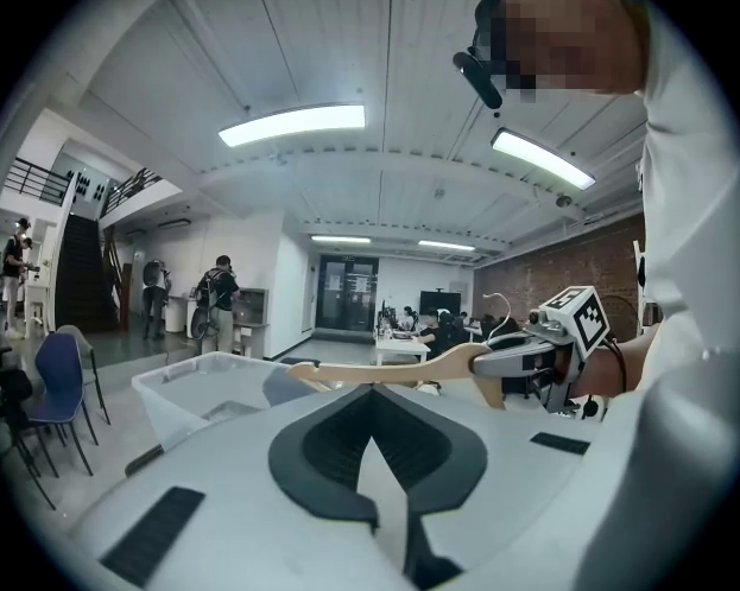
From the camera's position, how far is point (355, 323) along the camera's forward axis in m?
4.86

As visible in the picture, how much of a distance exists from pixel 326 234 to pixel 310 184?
3.920 ft

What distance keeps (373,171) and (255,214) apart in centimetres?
244.0

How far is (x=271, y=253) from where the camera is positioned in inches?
115.62

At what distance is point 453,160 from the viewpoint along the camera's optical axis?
5.424ft

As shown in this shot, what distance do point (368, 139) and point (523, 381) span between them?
2.18 meters

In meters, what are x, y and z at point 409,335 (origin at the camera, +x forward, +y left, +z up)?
(2.562, -0.574, -0.585)

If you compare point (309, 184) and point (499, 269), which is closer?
point (309, 184)

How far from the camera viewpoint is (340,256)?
487.3 cm

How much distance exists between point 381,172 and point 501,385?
8.172 feet

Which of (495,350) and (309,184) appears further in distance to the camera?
(309,184)

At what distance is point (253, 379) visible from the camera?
2.144 feet

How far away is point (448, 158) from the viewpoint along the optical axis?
162.1cm

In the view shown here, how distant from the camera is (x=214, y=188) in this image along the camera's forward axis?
80.58 inches

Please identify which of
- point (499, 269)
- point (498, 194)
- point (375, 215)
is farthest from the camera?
point (499, 269)

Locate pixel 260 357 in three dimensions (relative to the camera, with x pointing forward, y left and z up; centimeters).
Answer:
(277.2, 191.6, -110.3)

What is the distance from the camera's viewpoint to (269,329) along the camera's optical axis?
2902 mm

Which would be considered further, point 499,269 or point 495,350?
point 499,269

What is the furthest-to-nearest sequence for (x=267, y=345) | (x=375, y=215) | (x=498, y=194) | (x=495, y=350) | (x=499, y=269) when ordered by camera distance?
(x=499, y=269) > (x=375, y=215) > (x=267, y=345) > (x=498, y=194) > (x=495, y=350)

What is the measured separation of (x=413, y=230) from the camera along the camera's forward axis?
367.8cm

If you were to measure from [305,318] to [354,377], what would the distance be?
181.49 inches

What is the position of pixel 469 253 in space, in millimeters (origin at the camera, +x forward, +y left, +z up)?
(4270, -2606, 1099)

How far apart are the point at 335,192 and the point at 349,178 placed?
0.45m
